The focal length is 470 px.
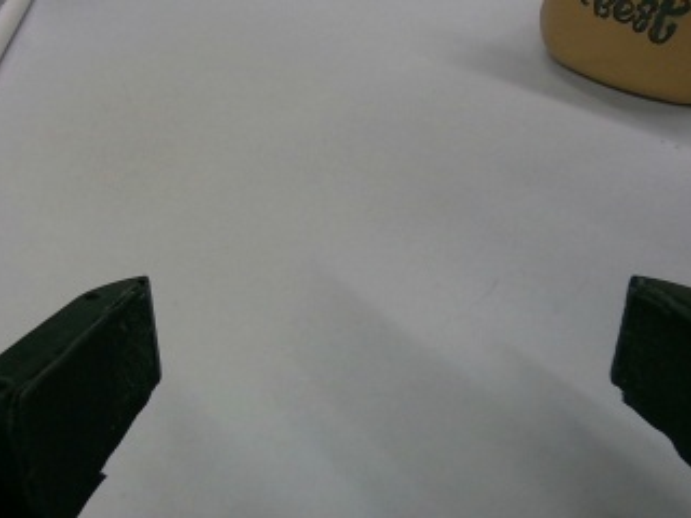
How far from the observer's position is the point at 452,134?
0.182 m

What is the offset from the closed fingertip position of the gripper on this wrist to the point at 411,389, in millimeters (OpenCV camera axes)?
(11, 30, 19)

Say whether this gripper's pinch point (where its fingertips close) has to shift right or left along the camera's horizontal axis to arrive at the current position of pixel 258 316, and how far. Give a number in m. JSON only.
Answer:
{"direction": "left", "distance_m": 0.036}

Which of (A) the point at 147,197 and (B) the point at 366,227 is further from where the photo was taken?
(A) the point at 147,197

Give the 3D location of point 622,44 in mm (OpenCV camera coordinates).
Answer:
(93, -72, 157)

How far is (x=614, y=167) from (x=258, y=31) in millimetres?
195

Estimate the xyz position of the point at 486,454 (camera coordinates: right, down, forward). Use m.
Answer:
(0.036, 0.049, 0.118)

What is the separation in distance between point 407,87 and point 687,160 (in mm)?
108

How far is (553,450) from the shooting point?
0.116 m

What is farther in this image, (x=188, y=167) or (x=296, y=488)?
(x=188, y=167)

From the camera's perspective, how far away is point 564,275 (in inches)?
5.53

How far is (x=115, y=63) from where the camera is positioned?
0.272 metres

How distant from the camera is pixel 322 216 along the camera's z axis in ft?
0.567

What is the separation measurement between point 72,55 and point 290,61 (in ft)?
0.516

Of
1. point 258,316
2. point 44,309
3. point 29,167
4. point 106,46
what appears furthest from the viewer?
point 106,46

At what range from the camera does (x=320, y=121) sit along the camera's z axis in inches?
7.99

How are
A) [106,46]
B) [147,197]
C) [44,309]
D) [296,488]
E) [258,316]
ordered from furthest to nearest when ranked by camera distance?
1. [106,46]
2. [147,197]
3. [44,309]
4. [258,316]
5. [296,488]

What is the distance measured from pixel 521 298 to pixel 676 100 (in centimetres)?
9.5

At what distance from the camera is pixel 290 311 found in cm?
15.3

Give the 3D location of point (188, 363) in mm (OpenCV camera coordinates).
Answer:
(-50, 34, 150)

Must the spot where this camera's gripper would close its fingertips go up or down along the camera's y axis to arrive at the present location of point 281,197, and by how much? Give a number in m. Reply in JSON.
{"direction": "up", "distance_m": 0.030}

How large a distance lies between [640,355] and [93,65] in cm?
31.0

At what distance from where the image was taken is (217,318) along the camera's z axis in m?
0.158

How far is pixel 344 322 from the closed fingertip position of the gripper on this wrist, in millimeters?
38

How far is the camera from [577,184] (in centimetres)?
15.8

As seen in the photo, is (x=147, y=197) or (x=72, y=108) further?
(x=72, y=108)

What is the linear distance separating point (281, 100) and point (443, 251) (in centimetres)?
11.3
